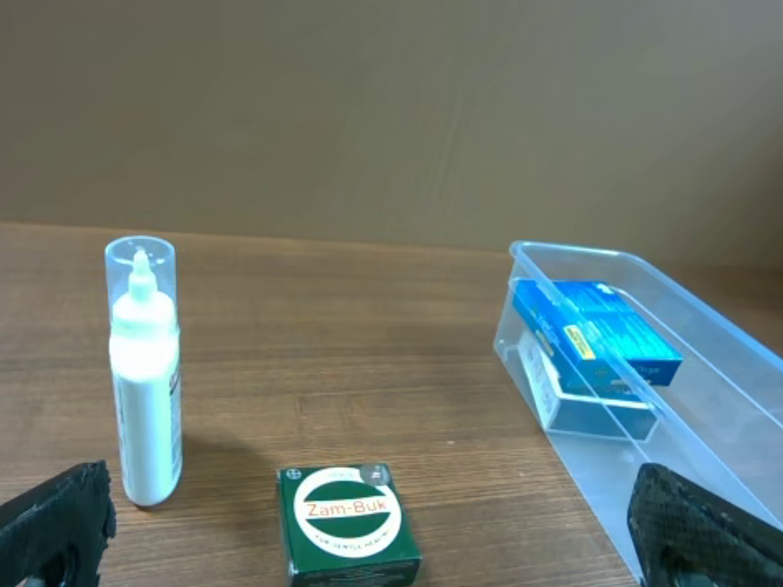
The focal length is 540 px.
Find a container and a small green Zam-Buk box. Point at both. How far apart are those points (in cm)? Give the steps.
Container: pixel (758, 436), depth ≈ 35.7 cm
Small green Zam-Buk box: pixel (352, 554), depth ≈ 25.6 cm
Difference in the image plane ≈ 26.9 cm
Depth difference = 35.7 - 25.6 = 10.1 cm
Distance = √(difference in the image plane² + depth difference²) = √(26.9² + 10.1²) = 28.7 cm
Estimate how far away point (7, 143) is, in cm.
49.9
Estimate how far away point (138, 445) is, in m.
0.261
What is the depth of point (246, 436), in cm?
34.3
